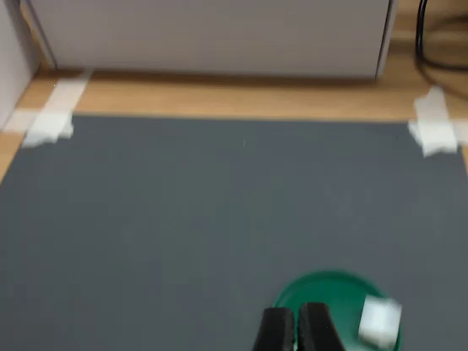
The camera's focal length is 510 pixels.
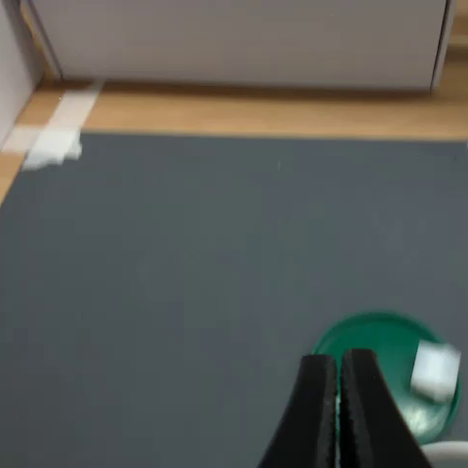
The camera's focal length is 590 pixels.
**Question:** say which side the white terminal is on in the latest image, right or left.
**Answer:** right

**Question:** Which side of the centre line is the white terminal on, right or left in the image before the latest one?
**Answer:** right

